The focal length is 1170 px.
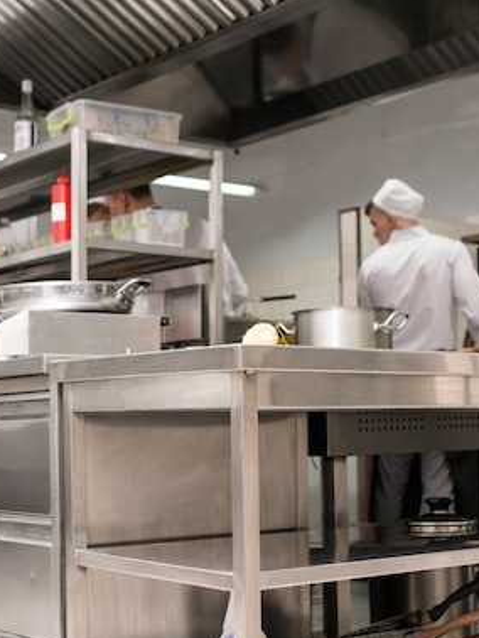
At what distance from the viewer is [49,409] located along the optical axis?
7.48 ft

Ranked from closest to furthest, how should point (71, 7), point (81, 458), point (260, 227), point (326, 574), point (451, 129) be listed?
point (326, 574), point (81, 458), point (71, 7), point (451, 129), point (260, 227)

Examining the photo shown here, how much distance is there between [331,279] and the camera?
24.5ft

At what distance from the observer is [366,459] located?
5.11 meters

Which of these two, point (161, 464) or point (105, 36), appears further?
point (105, 36)

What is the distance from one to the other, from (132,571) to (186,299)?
236cm

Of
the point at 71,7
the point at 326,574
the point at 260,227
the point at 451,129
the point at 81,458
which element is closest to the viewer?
the point at 326,574

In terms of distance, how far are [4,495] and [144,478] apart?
1.05 ft

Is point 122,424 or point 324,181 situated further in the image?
point 324,181

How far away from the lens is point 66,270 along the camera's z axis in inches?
177

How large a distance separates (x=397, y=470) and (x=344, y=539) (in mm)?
2200

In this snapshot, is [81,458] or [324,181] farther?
[324,181]

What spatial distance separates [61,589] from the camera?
2231 mm

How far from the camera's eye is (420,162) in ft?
22.8

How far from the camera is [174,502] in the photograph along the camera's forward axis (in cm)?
240

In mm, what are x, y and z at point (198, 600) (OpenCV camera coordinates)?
(-85, 581, 2420)

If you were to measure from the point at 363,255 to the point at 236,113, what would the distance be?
105 inches

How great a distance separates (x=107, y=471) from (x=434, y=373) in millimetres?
666

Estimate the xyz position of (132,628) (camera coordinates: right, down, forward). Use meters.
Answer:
(-0.21, 0.61, 2.31)

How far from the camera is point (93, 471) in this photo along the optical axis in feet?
7.45

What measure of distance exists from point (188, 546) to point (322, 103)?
2.02 meters

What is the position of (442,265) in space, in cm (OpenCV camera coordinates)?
(80, -21, 461)

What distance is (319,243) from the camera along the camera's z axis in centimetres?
773
